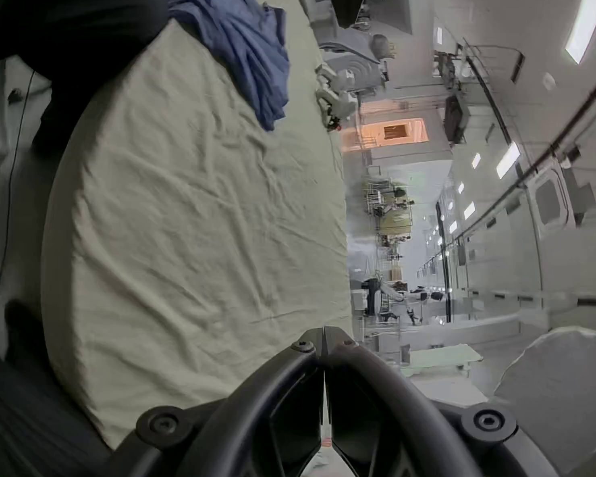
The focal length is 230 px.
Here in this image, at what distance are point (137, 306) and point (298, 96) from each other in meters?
0.753

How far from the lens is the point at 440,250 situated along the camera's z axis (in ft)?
23.527

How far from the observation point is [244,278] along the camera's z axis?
40.0 centimetres

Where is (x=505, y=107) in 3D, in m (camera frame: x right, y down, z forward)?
(6.222, -4.065, 4.220)

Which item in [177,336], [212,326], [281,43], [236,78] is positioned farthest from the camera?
[281,43]

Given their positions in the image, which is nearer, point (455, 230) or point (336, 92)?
point (336, 92)

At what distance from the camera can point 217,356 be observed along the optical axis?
311 millimetres

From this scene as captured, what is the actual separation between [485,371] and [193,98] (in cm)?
747.1

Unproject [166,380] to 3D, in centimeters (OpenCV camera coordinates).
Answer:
(-16.7, 17.3, 22.1)

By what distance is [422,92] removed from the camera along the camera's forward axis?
585.9 cm

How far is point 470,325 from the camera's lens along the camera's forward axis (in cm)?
441.2

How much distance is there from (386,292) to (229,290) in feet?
13.407

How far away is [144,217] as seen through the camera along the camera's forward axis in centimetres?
23.2

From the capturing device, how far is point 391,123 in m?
6.723

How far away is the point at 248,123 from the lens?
423mm

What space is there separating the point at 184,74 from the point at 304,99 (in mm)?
578

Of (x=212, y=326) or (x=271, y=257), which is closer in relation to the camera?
(x=212, y=326)

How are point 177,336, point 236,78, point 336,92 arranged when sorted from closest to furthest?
point 177,336 → point 236,78 → point 336,92

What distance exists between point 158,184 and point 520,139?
7765 mm

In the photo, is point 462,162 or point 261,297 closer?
point 261,297

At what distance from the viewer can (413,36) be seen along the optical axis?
446.3 centimetres

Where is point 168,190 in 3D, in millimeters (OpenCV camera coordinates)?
(-169, -59, 264)

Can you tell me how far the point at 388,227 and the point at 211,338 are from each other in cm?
775.5
